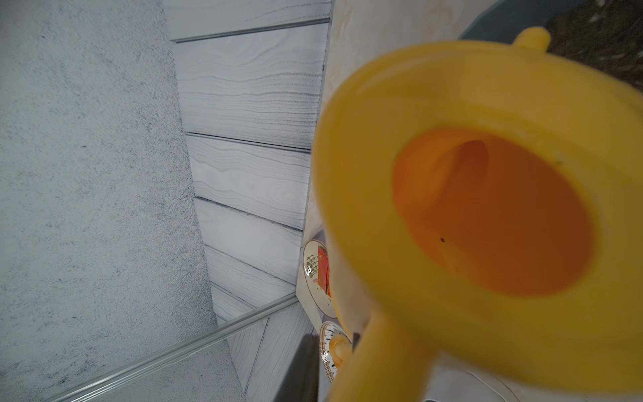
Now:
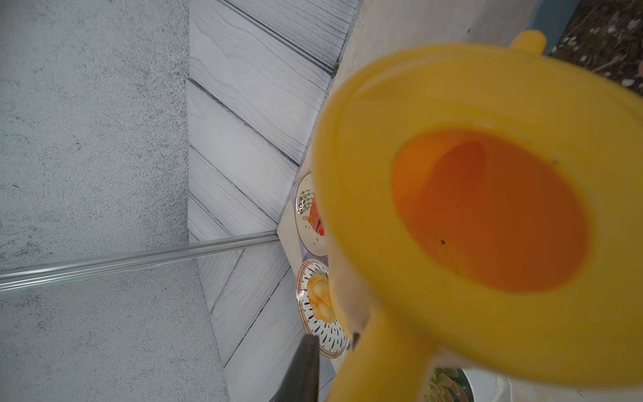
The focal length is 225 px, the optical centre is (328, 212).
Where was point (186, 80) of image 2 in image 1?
[193, 199]
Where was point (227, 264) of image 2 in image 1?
[254, 338]
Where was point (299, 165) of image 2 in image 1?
[302, 231]
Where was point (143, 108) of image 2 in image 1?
[163, 229]
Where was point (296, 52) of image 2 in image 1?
[277, 149]
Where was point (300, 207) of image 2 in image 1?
[309, 271]
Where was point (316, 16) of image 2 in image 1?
[287, 120]
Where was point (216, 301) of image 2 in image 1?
[249, 379]
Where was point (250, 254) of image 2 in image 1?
[275, 322]
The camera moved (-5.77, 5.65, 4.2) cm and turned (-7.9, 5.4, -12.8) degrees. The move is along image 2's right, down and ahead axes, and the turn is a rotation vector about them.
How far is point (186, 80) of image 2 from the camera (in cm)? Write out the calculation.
Same point in image 1: (193, 199)
Lens distortion: small, but non-square pixels can throw off triangulation
Depth ≈ 38.1 cm
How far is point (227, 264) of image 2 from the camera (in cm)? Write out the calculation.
Same point in image 1: (254, 338)
Lens distortion: small, but non-square pixels can throw off triangulation
Depth ≈ 65.9 cm
